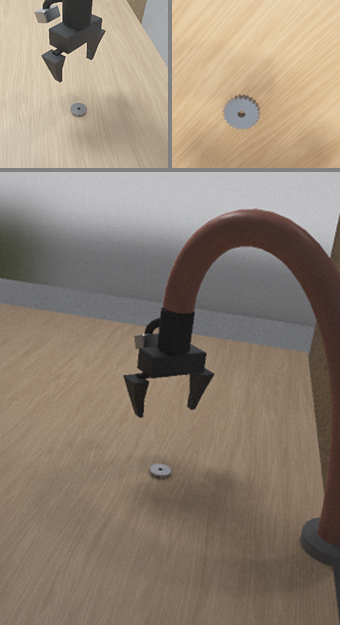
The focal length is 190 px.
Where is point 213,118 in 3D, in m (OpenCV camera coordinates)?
(-0.045, 0.036, 0.206)

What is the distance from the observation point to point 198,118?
207 mm

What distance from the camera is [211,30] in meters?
0.174

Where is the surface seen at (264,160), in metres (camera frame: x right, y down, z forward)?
(0.010, 0.091, 0.225)

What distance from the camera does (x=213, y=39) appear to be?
176 millimetres

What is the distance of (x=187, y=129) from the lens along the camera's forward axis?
21.2 centimetres

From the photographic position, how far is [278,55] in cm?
18.0

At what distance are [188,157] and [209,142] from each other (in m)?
0.034

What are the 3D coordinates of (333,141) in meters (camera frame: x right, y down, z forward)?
(0.088, 0.065, 0.213)

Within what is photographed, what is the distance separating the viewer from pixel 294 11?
0.544 ft

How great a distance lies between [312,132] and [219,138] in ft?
0.340

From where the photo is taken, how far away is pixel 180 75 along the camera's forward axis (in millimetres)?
190

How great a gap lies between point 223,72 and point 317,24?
9.8cm

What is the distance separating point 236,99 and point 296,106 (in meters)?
0.063

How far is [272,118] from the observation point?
0.205m

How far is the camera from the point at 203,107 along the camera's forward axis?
0.202 metres
